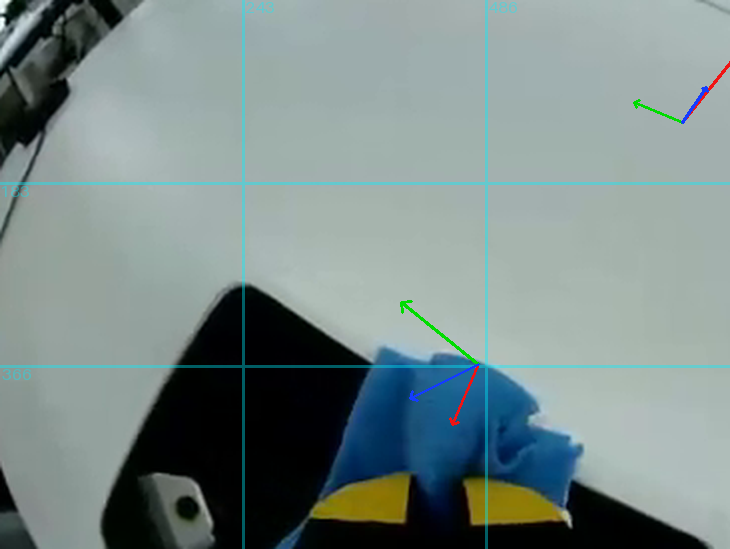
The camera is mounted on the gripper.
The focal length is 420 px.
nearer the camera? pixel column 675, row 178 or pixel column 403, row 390 I'd say pixel column 403, row 390.
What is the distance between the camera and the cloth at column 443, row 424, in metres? It's about 0.107 metres away.
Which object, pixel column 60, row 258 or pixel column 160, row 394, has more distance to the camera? I think pixel column 60, row 258.
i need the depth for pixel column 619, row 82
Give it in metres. The camera is 0.177 metres from pixel column 619, row 82.
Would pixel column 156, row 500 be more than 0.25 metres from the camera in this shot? no
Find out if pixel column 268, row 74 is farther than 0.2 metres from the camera yes
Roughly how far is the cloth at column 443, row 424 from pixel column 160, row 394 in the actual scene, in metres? Estimated: 0.136 metres.
